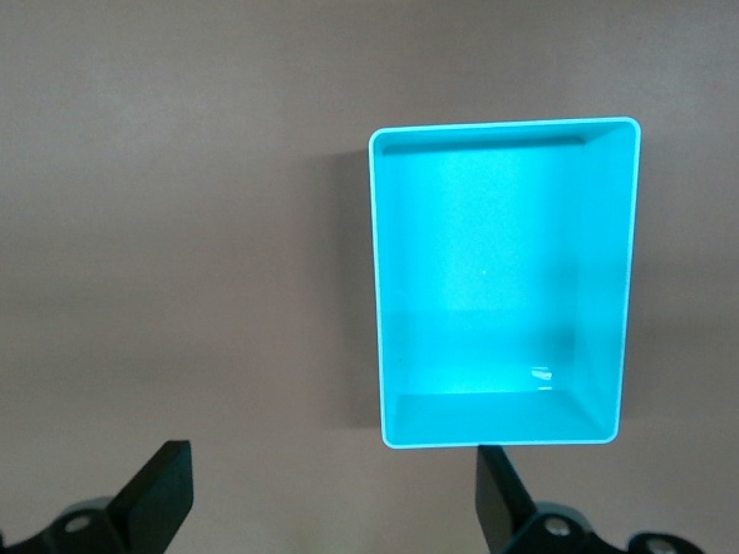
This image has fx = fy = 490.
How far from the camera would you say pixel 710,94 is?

around 18.7 in

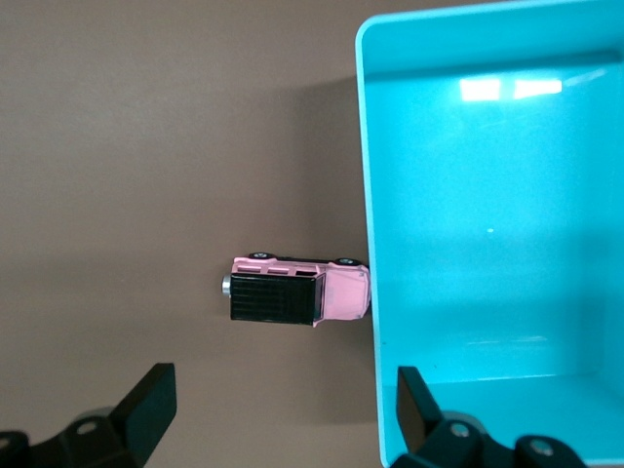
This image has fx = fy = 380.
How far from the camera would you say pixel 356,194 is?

around 12.3 in

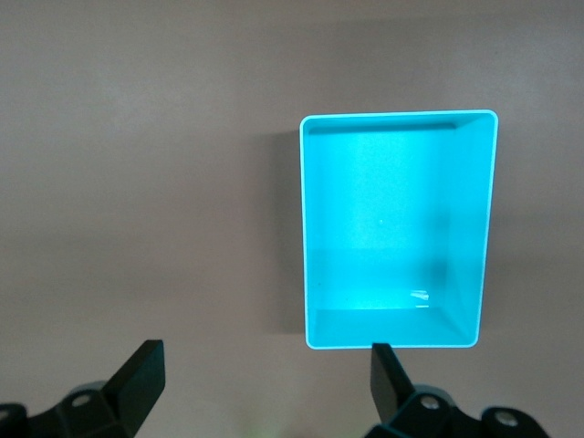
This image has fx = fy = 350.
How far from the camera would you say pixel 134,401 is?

around 4.8 in

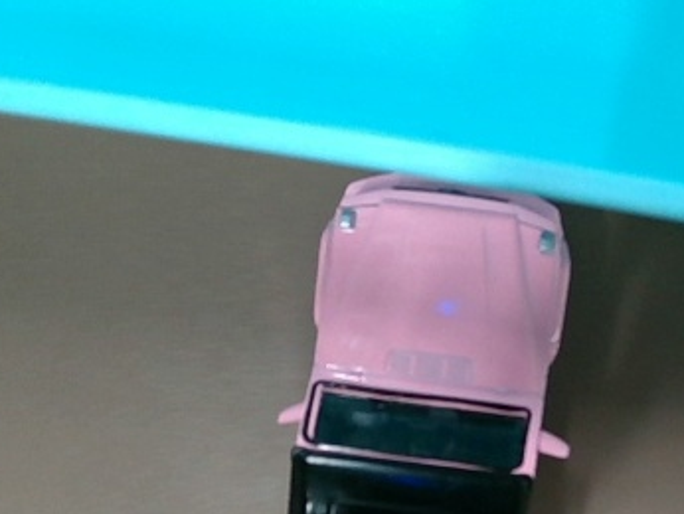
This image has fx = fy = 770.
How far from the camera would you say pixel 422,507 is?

around 5.2 in

